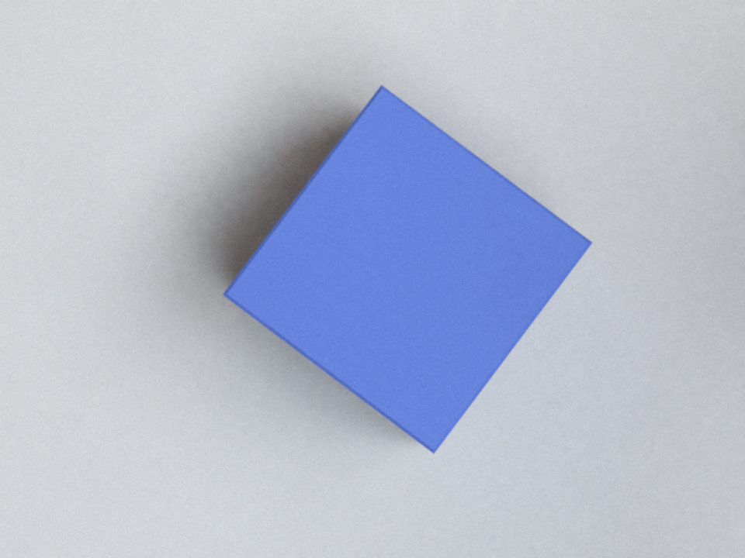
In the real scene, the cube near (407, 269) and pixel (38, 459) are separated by 11.4 cm, point to point.
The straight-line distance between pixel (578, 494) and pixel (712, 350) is 4.8 cm.
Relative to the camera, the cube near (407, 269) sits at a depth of 44.1 cm.
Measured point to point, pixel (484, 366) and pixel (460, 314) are 1.2 cm apart.
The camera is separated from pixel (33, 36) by 50.0 cm.
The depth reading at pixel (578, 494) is 49.5 cm.
